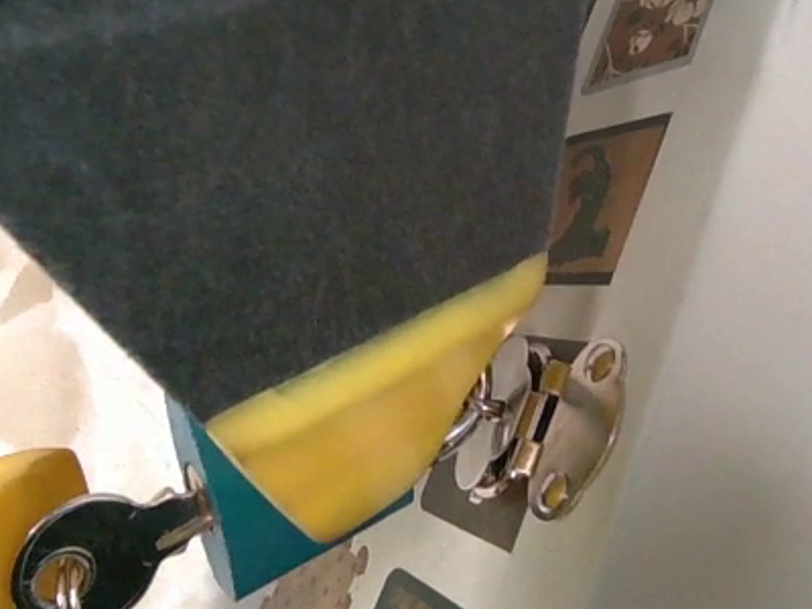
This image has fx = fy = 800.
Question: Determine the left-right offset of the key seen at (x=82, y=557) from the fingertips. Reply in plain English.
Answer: Close to 4 cm to the left.

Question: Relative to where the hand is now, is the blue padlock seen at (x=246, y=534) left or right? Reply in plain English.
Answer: Left!

